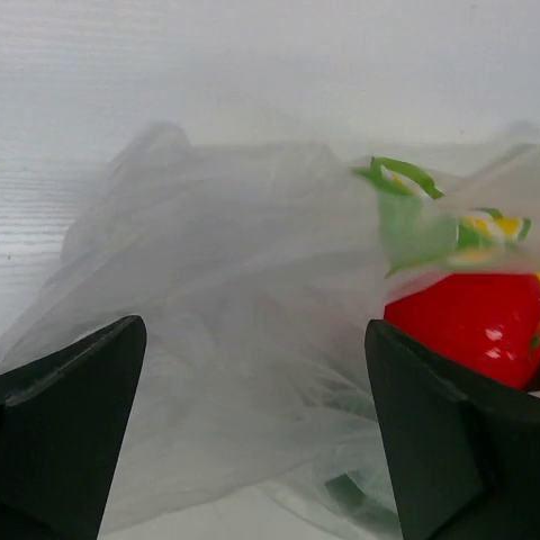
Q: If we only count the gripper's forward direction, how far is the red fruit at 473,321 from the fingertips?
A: 29 mm
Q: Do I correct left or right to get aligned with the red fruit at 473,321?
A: Right
